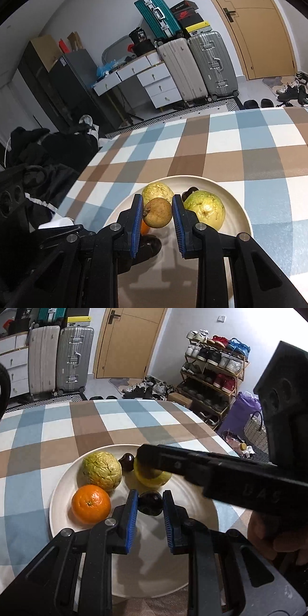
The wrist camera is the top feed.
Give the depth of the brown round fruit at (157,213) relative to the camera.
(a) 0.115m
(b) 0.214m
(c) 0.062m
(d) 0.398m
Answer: (a) 0.115m
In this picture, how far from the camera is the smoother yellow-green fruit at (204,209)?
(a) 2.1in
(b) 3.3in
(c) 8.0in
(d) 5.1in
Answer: (d) 5.1in
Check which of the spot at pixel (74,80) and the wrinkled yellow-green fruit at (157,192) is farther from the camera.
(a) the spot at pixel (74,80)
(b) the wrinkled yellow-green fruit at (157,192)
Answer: (a) the spot at pixel (74,80)
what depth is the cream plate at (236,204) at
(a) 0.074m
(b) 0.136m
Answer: (b) 0.136m
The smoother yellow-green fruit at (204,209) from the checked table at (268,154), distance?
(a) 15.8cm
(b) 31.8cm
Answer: (a) 15.8cm
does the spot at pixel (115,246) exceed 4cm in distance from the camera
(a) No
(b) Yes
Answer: (b) Yes
